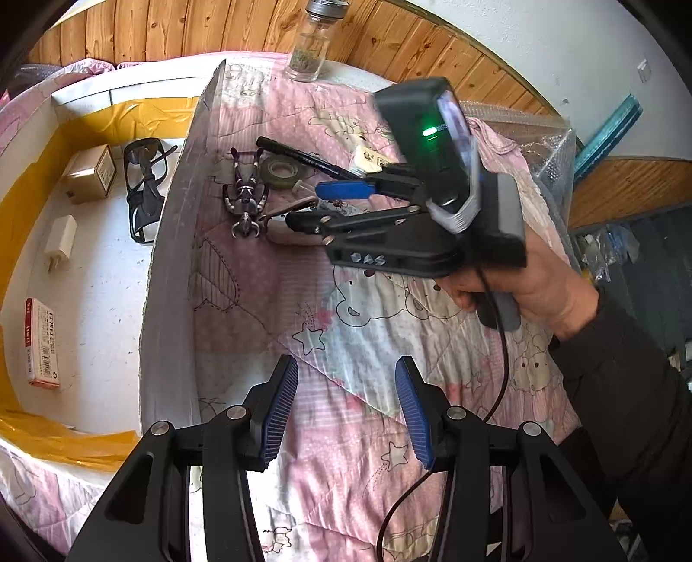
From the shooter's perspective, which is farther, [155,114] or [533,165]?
[533,165]

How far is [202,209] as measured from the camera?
0.732 ft

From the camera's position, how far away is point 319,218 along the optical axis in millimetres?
183

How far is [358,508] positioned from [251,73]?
641 millimetres

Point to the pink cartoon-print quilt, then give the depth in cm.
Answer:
[346, 328], 23.3 cm

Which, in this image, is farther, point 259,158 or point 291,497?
point 259,158

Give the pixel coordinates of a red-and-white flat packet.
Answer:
(41, 341)

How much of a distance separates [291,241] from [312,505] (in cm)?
22.6

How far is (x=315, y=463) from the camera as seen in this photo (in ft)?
0.588

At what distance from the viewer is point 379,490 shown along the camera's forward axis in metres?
0.185

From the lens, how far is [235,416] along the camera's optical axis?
2.92 inches

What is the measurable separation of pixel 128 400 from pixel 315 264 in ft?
0.678

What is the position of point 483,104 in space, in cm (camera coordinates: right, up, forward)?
(36.5, 49.8, 50.1)

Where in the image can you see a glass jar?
(313, 41)

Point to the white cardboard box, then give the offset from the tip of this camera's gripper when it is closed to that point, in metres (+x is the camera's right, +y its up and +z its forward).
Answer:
(172, 241), offset (-0.084, 0.060, -0.023)

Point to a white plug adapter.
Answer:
(60, 240)

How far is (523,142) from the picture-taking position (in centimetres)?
59.4

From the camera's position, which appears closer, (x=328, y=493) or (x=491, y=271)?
(x=491, y=271)

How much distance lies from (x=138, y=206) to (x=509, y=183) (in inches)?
11.42

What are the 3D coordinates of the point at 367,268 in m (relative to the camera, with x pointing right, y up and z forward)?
(0.013, 0.015, 0.158)

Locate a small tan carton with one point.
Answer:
(90, 172)

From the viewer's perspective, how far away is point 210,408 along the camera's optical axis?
6.64 inches

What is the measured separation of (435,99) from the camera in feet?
0.288
